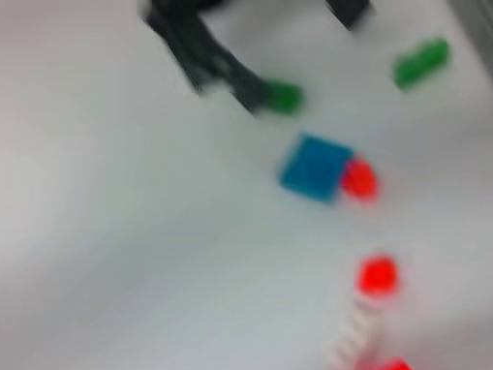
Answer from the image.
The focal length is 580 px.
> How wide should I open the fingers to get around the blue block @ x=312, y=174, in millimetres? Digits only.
29
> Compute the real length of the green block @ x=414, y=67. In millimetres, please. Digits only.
35
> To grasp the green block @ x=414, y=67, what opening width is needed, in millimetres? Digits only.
15
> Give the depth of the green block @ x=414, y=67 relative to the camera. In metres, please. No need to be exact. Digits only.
0.33
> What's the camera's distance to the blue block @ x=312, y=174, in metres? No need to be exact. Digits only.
0.31
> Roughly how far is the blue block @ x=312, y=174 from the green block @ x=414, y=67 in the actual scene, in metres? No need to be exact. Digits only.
0.09
